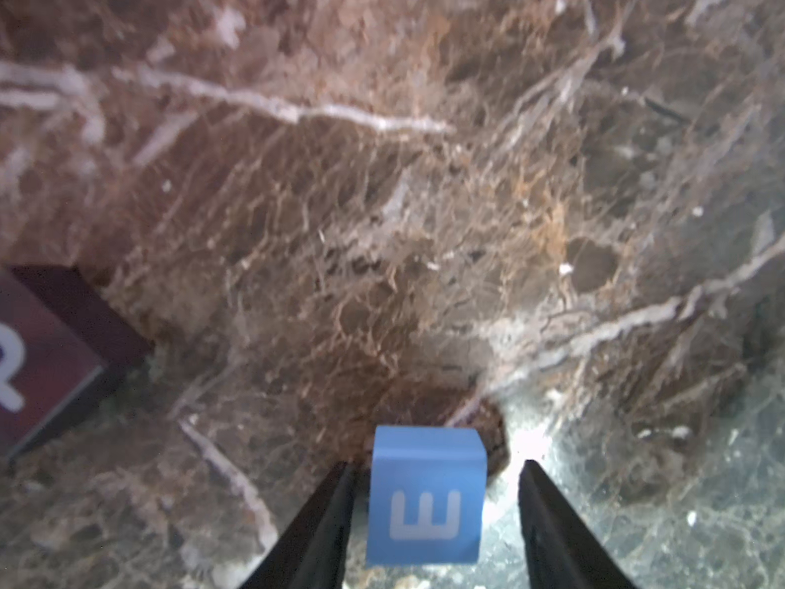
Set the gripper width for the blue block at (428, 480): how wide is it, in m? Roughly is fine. ~0.03 m
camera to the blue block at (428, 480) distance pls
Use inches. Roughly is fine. ~3 in
